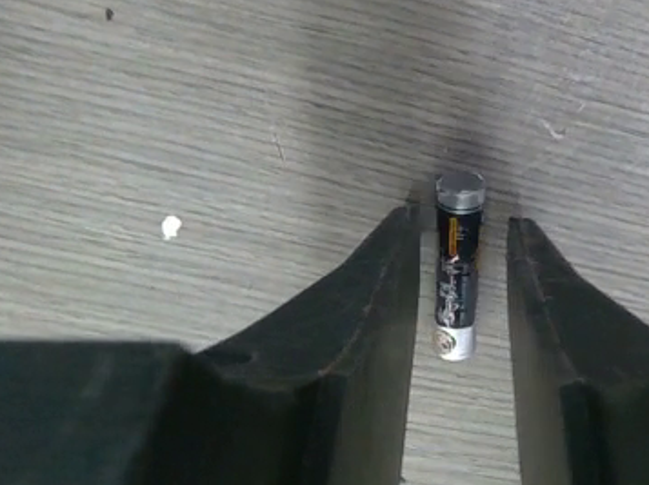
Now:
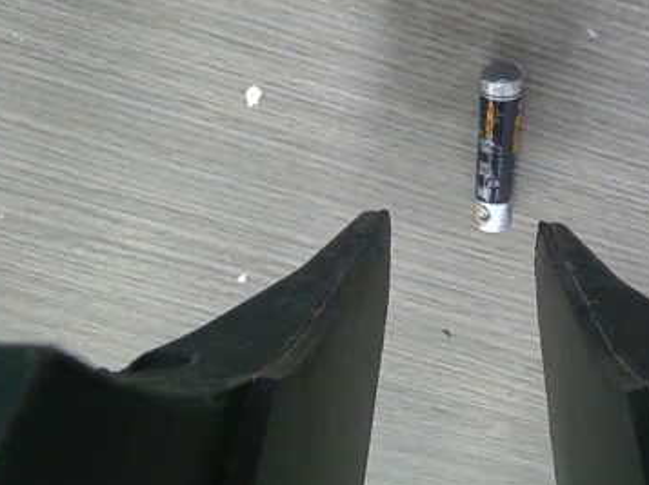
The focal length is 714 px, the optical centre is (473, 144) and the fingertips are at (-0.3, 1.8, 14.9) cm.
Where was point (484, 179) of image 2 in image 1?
[446, 302]
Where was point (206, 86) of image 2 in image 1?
[112, 219]
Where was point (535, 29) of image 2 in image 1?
[493, 134]
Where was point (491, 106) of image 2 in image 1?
[453, 220]
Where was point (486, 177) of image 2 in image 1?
[448, 299]
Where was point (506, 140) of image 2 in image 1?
[470, 257]
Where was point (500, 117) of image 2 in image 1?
[464, 231]
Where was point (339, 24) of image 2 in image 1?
[274, 139]
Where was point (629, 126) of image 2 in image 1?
[596, 229]
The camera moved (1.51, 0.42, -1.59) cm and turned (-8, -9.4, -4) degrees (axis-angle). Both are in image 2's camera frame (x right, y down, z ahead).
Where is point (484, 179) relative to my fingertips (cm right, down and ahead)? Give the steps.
Same point in image 1: (446, 302)
Lens distortion: small
Without the rotation = (446, 302) rotated by (8, 9.4, 4) degrees = (556, 202)
Parallax in x = 556 - 484 = 72 px
Pixels from centre = 556 - 473 = 83 px
Depth = (focal length * move right - pixels from centre * move ahead) / parallax = (714 * 1.51 - 83 * (-1.59)) / 72 = (1078.14 - (-131.97)) / 72 = 1210.11 / 72 = 16.8 cm
Right of the camera = (x - centre x) * depth / focal length = (484 - 473) * 16.8 / 714 = 0.3 cm
Down from the camera = (y - centre y) * depth / focal length = (179 - 144) * 16.8 / 714 = 0.8 cm
Offset = (right, down, depth) - fingertips = (0.3, 0.8, 16.8) - (-0.3, 1.8, 14.9) = (0.6, -1.0, 1.9) cm
Is that point where the fingertips would close? no
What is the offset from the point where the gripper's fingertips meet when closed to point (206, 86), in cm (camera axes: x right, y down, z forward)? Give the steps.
Same point in image 1: (112, 219)
Lens distortion: small
Without the rotation = (112, 219) rotated by (8, 9.4, 4) degrees = (249, 98)
Parallax in x = 249 - 206 = 43 px
Pixels from centre = 249 - 473 = -224 px
Depth = (focal length * move right - pixels from centre * move ahead) / parallax = (714 * 1.51 - (-224) * (-1.59)) / 43 = (1078.14 - 356.16) / 43 = 721.98 / 43 = 16.8 cm
Right of the camera = (x - centre x) * depth / focal length = (206 - 473) * 16.8 / 714 = -6.3 cm
Down from the camera = (y - centre y) * depth / focal length = (86 - 144) * 16.8 / 714 = -1.4 cm
Offset = (right, down, depth) - fingertips = (-6.3, -1.4, 16.8) - (-0.3, 1.8, 14.9) = (-6.0, -3.2, 1.9) cm
Is that point where the fingertips would close? no
